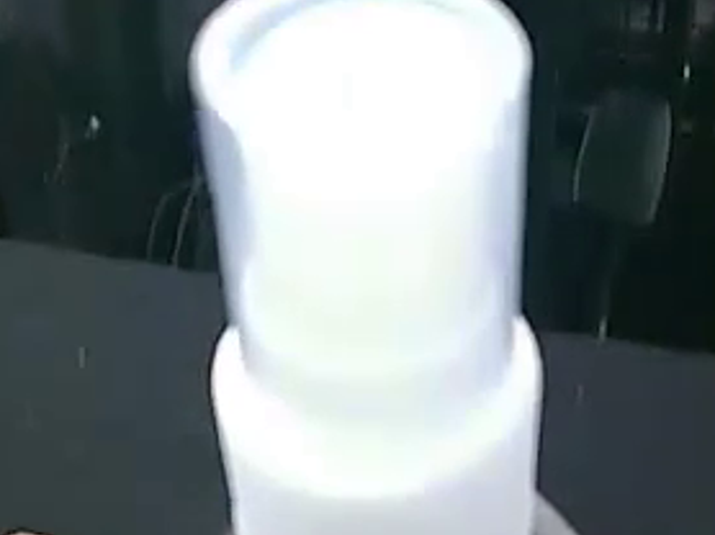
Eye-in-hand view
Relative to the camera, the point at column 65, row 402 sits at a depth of 35.3 cm.
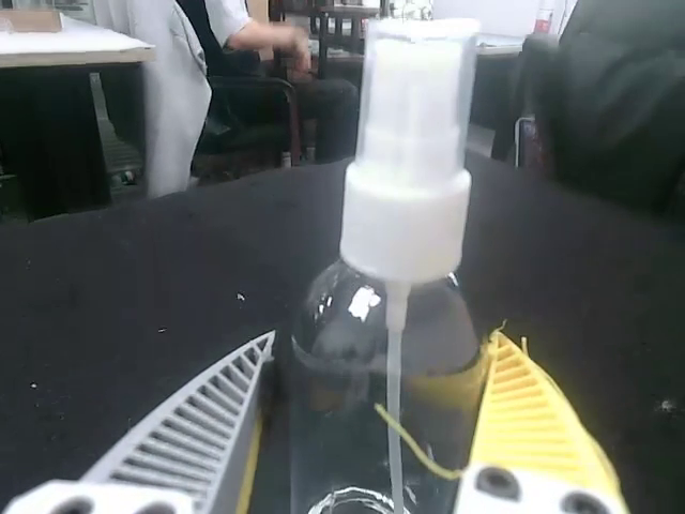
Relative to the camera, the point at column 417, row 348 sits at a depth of 10.0 cm.
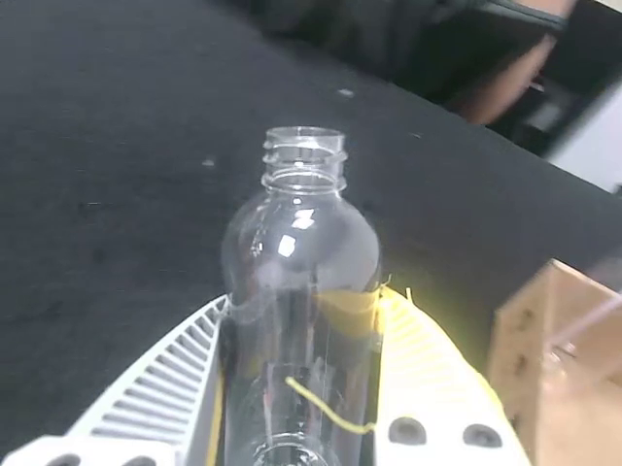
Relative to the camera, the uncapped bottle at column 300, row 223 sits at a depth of 10.1 cm.
